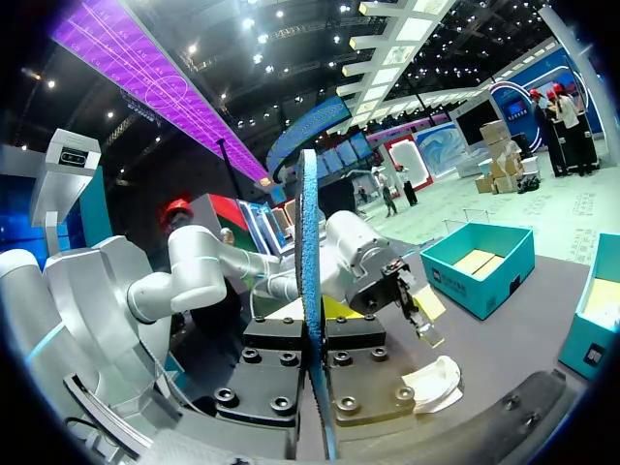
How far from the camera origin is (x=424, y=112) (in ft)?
25.588

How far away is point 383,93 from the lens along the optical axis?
7.122m

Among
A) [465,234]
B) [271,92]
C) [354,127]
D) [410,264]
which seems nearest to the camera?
[465,234]

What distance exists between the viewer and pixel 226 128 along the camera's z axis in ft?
21.794

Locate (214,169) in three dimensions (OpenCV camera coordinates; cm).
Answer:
(-400.9, -216.2, 737.3)

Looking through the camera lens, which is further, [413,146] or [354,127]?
[354,127]

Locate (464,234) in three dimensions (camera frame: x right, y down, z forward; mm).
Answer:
(651, 52, 719)

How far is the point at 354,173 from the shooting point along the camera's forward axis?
8.191 metres

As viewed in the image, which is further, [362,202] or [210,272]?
[362,202]

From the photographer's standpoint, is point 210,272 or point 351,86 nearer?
point 210,272

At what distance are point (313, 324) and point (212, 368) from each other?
117.59 inches

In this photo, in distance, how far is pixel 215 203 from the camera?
17.201 feet

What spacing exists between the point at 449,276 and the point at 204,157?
876.8 cm

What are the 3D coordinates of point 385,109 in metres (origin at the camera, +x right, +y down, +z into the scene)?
(3.168, -5.072, 7.851)

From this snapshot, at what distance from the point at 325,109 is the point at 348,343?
8.575 metres

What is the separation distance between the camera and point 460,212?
10.898 feet

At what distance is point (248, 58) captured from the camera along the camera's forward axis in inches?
173.86

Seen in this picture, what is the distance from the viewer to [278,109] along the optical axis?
23.478 feet

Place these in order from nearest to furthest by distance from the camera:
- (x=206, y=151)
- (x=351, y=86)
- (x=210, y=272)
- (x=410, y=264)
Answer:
(x=210, y=272)
(x=410, y=264)
(x=351, y=86)
(x=206, y=151)

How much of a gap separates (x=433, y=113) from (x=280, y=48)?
7494 millimetres

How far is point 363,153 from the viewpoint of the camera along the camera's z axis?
800.3 cm

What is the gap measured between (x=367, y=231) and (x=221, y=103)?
746.7 cm

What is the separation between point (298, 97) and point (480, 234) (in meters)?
8.013
